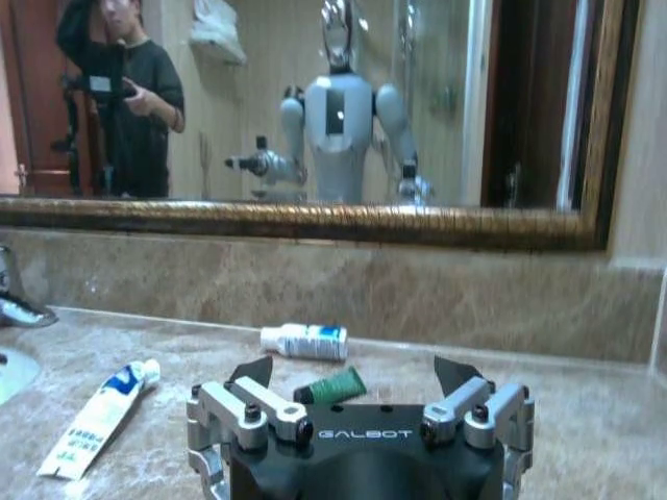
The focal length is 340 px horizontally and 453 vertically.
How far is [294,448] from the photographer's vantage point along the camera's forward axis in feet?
0.393

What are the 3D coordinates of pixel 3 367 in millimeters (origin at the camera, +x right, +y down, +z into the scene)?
(-519, 129, 524)

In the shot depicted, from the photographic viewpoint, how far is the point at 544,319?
0.532 m

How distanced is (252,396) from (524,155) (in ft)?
5.195

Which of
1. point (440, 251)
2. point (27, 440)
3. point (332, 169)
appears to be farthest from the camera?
point (332, 169)

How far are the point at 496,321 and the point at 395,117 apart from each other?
3.206 ft

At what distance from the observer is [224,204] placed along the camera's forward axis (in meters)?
0.595

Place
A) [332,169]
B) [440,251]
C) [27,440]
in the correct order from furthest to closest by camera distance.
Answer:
[332,169]
[440,251]
[27,440]

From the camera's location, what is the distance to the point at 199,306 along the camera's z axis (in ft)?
2.149

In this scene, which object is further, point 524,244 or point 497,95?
point 497,95

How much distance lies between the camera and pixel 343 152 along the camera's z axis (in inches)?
54.35

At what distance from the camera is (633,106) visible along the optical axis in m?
0.482

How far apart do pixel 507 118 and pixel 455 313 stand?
4.031ft

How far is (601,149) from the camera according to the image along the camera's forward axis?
0.483m

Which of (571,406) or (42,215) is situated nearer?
(571,406)

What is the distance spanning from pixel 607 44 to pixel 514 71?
1152 millimetres

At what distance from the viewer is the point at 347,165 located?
140.5 centimetres

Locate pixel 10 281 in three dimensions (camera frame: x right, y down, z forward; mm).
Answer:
(-619, 35, 638)

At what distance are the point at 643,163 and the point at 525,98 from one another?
42.37 inches

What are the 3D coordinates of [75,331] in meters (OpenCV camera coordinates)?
(-0.485, 0.105, 0.623)

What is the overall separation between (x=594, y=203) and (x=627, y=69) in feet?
0.472

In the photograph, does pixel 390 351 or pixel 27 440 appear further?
pixel 390 351

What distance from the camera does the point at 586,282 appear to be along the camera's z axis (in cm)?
51.4
